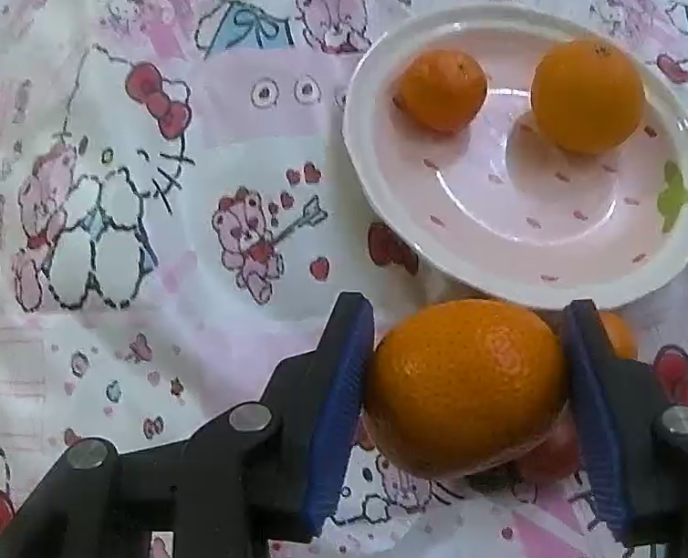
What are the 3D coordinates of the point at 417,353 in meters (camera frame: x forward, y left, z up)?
(0.105, -0.013, -0.014)

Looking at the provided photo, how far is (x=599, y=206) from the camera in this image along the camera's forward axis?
0.271 m

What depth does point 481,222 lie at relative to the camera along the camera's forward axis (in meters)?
0.266

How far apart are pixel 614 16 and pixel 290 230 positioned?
0.862ft

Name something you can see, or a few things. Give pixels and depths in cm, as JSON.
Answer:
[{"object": "pink plate", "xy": [643, 269], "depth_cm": 23.4}, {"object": "orange", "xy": [586, 99], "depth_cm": 25.2}, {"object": "red fruit", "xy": [551, 457], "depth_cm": 20.4}, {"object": "small mandarin", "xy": [441, 88], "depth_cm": 26.3}, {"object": "Hello Kitty cloth", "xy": [143, 131], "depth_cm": 25.3}]

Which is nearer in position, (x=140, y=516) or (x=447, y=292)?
(x=140, y=516)

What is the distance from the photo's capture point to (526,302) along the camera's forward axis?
21.8 cm

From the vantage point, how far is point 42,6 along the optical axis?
0.961ft

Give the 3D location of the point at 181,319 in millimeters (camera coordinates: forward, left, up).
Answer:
(223, 66, -18)

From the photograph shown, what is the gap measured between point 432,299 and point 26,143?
0.733 feet

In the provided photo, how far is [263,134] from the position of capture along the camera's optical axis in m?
0.268

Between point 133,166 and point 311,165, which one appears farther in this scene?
point 311,165

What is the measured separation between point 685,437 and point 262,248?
20.0cm

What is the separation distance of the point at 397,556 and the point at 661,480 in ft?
0.519

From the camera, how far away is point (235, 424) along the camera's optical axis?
0.087 m

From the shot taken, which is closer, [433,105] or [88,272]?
[88,272]

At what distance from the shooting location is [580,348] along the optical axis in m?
0.099

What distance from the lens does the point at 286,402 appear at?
9.2 centimetres
